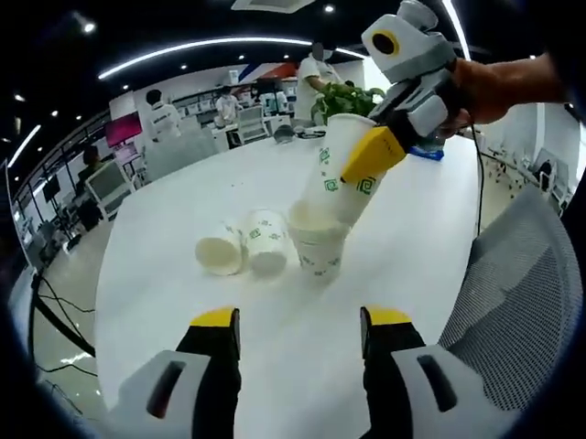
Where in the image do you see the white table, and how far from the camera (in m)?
(165, 283), 0.277 m

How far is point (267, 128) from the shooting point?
9.896 feet

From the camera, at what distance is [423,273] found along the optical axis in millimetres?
242

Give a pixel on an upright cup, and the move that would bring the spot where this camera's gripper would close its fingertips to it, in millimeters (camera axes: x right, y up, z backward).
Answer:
(318,241), offset (24, 29, -78)

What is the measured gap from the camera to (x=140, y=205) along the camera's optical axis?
1.985ft

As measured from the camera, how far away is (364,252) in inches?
11.68

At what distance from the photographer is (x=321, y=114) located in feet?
2.67

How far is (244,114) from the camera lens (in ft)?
8.57

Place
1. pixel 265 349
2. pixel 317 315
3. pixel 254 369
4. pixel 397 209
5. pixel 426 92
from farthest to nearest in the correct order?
pixel 397 209 → pixel 317 315 → pixel 265 349 → pixel 254 369 → pixel 426 92

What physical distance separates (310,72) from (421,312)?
1.68m

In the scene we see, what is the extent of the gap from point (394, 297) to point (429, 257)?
0.351ft

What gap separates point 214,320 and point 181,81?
5286 mm

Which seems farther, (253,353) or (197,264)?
(197,264)

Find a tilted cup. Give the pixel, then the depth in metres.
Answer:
(338, 199), 0.148 metres

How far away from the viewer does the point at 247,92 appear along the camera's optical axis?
14.373 ft

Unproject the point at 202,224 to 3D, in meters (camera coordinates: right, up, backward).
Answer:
(-0.224, -0.008, -0.421)

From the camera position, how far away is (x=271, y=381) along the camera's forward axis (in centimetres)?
15.4

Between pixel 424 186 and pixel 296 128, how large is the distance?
885 mm

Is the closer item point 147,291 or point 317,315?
point 317,315

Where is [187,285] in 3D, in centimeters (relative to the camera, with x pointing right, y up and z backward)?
(-18.4, -10.8, -27.3)
